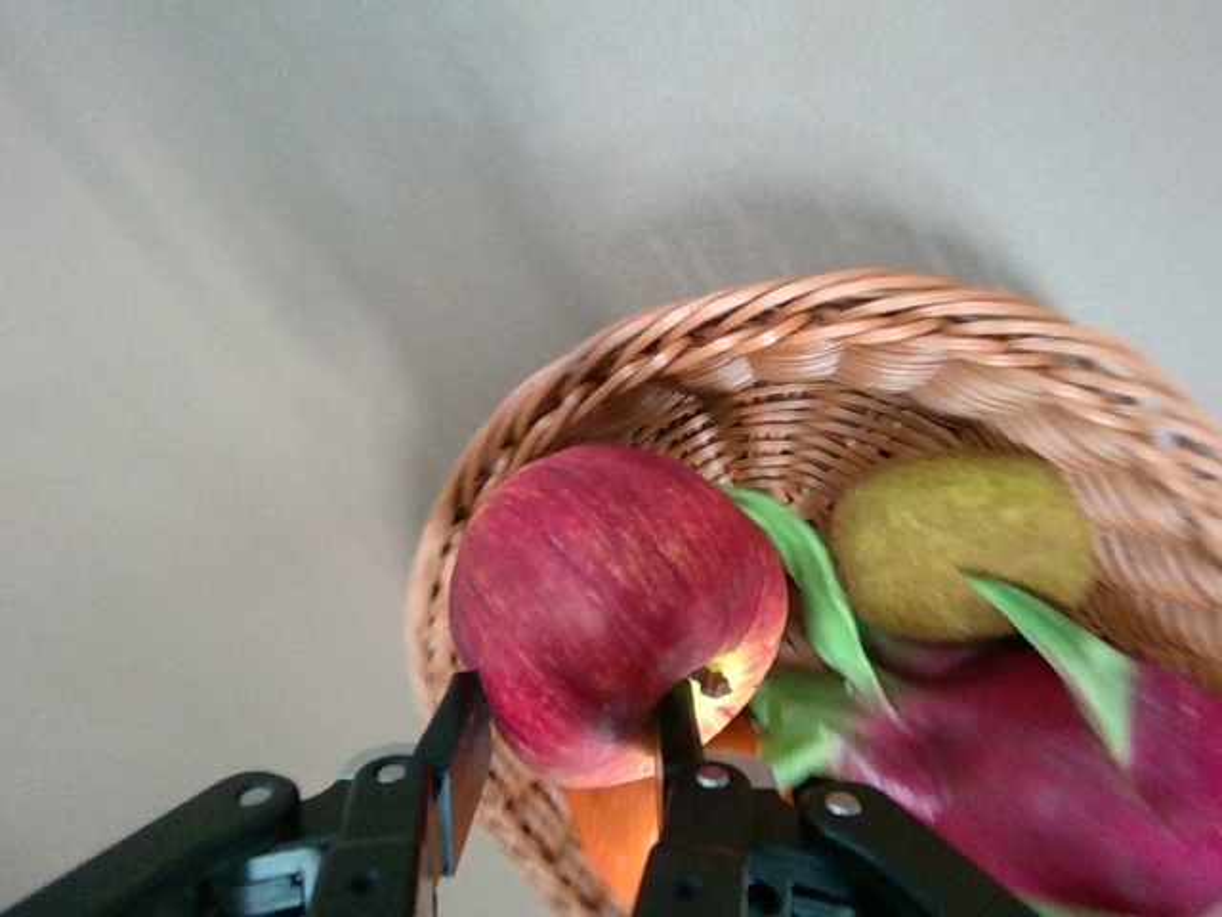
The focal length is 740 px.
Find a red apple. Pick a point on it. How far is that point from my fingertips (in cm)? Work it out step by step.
Where the fingertips would meet: at (570, 746), depth ≈ 16.4 cm
Red apple: at (611, 591), depth ≈ 13.7 cm
Forward = object depth - fingertip depth = 13.7 - 16.4 = -2.7 cm
Right of the fingertips ≈ 0.9 cm
Down from the fingertips ≈ -3.9 cm
Total distance = √(forward² + right² + down²) = √((-2.7)² + 0.9² + (-3.9)²) = 4.8 cm
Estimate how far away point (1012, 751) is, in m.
0.19
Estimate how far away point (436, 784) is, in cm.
12.2
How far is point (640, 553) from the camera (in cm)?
14.0
